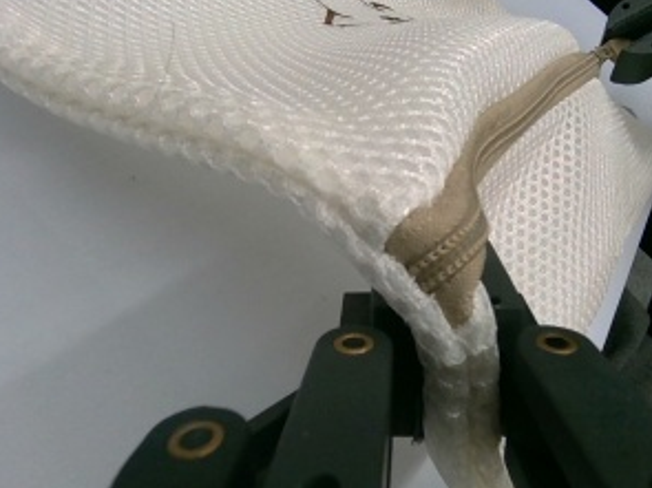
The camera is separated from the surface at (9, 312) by 10.1 centimeters.
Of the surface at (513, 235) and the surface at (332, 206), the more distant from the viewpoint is the surface at (513, 235).
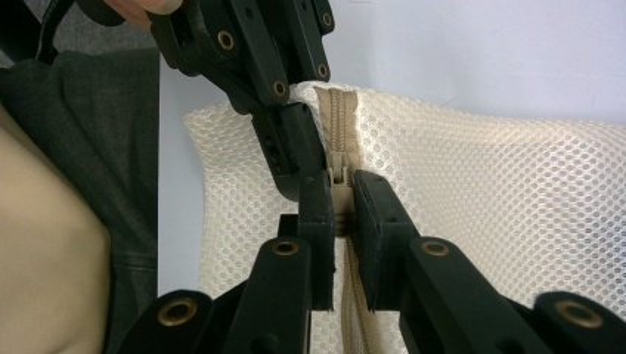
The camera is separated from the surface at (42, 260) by 19.6 centimeters.
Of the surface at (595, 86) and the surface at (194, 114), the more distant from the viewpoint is the surface at (595, 86).
